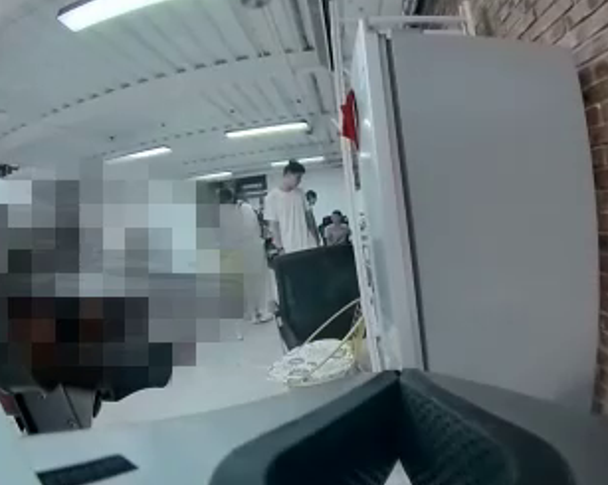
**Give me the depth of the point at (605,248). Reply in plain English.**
Roughly 0.53 m from the viewpoint.

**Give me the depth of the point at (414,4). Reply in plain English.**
Roughly 1.61 m from the viewpoint.

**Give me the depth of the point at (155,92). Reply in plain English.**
Roughly 3.52 m from the viewpoint.

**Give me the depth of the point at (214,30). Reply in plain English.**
Roughly 2.58 m from the viewpoint.

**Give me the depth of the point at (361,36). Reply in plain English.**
Roughly 0.54 m from the viewpoint.

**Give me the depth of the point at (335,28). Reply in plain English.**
Roughly 1.08 m from the viewpoint.

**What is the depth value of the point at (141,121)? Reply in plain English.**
It's 4.25 m away.

